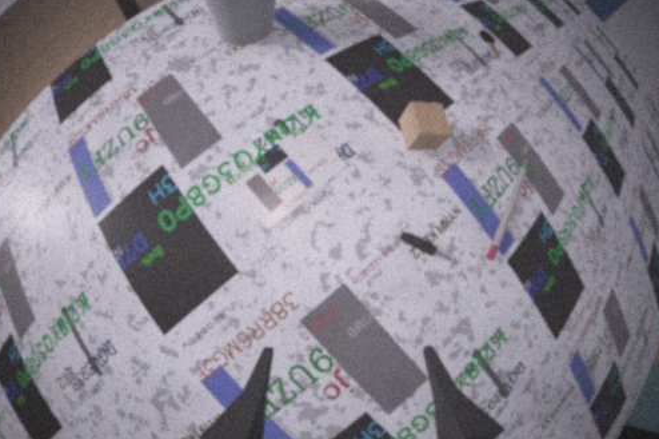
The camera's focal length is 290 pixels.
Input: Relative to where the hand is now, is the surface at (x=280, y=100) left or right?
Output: left
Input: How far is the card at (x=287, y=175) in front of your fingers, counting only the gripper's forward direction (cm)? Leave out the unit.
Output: 13.6
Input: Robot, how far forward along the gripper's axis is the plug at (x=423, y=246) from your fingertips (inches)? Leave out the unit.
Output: 4.1
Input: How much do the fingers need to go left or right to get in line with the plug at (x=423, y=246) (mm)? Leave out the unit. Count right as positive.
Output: 65
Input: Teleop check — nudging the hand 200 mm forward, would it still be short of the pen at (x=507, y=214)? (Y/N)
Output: N.
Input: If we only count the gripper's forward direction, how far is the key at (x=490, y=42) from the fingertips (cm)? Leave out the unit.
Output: 30.3
